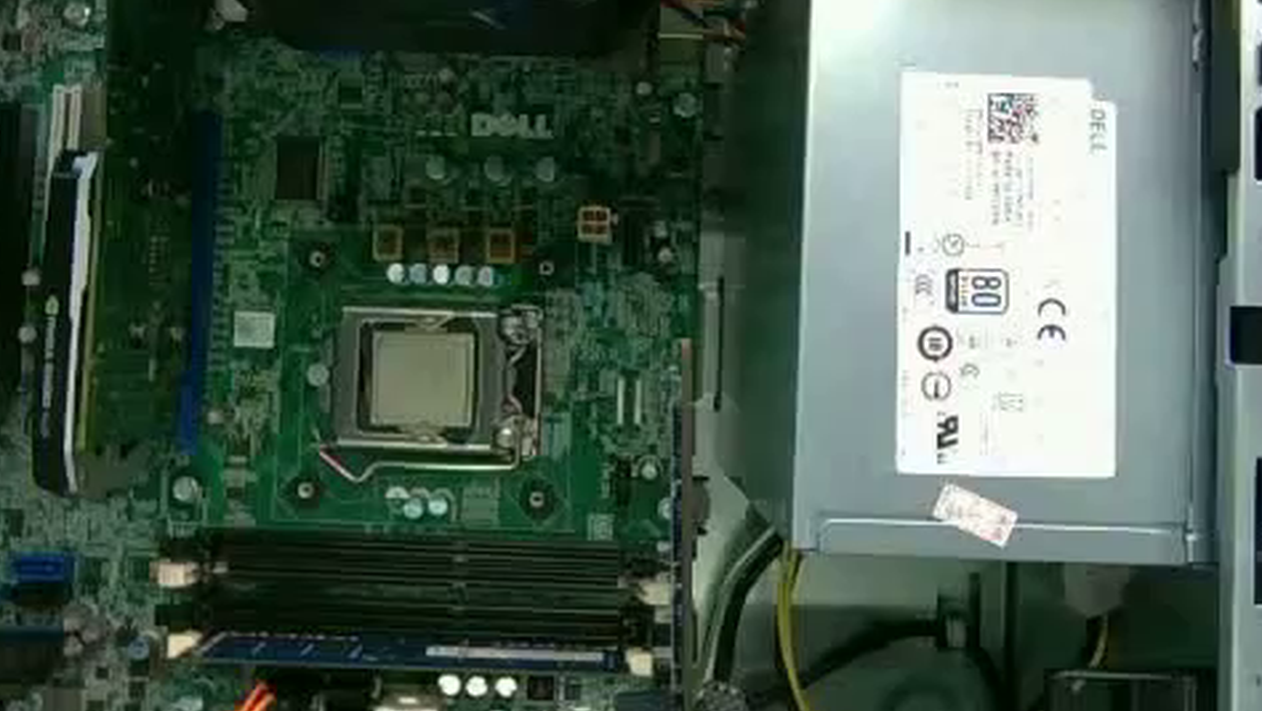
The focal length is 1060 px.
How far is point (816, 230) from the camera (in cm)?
20.5
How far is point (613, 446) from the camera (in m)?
0.34
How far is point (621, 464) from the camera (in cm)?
33.8
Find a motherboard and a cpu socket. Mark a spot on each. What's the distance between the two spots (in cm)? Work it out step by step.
Motherboard: pixel (318, 379), depth: about 33.8 cm
Cpu socket: pixel (432, 376), depth: about 33.7 cm
Offset across the image: about 3.7 cm
Depth offset = 33.8 - 33.7 = 0.1 cm
Total distance = sqrt(offset across the image^2 + depth offset^2) = sqrt(3.7^2 + 0.1^2) = 3.7 cm
